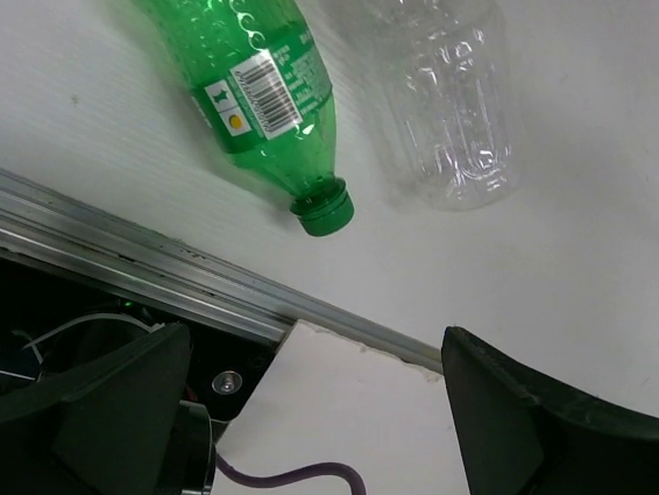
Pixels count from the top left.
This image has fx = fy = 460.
The Euclidean distance from the gripper fingertips to the green bottle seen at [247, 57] is 11.1 centimetres.
